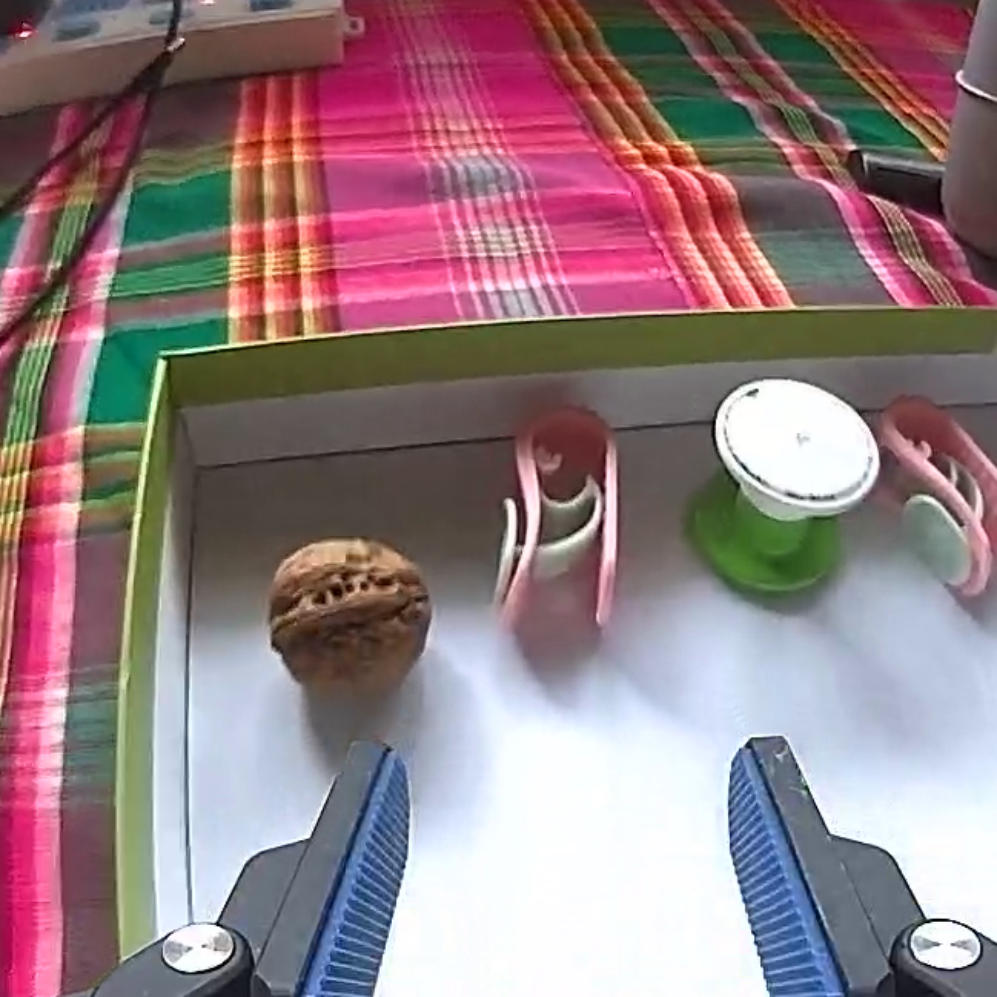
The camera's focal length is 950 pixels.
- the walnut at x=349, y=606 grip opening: 2.9 cm
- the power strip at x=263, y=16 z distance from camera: 32.3 cm
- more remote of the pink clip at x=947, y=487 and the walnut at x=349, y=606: the pink clip
